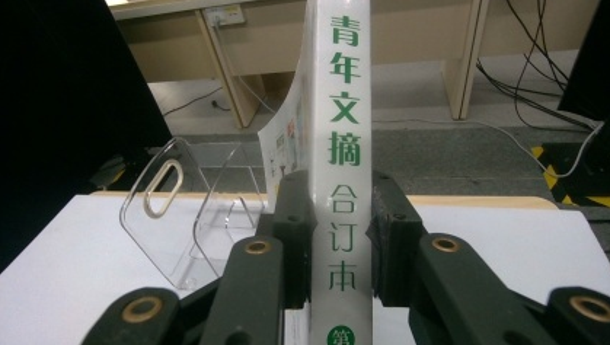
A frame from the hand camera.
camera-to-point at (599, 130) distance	3.8 ft
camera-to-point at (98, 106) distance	4.6 ft
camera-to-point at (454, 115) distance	5.4 ft
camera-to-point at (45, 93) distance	4.3 ft
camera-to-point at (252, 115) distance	6.4 ft
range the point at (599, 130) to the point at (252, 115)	5.4 ft
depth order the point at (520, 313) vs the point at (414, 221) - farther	the point at (414, 221)
